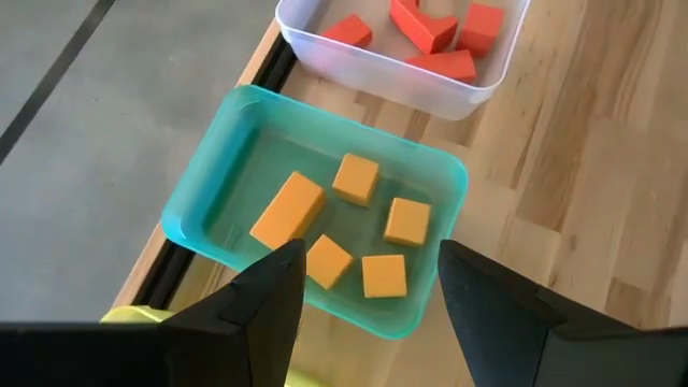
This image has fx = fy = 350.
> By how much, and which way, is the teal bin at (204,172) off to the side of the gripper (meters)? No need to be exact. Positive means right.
-0.12
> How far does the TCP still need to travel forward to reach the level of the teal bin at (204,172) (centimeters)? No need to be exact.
15
